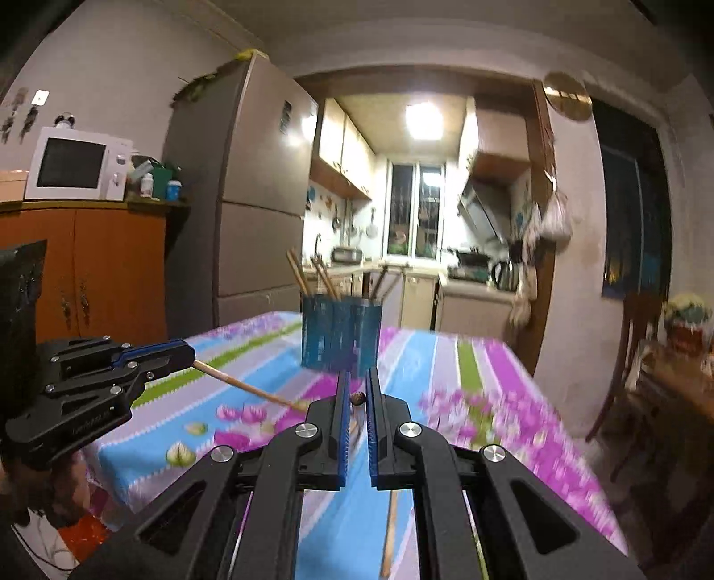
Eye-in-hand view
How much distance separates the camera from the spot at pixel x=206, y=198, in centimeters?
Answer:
87.8
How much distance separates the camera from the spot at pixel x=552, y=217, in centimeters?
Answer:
104.4
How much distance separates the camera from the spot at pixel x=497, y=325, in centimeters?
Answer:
150.9
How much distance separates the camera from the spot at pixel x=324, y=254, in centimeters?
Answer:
311.9
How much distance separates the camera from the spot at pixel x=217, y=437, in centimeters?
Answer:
26.8
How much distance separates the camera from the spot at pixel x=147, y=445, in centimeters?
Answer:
21.4
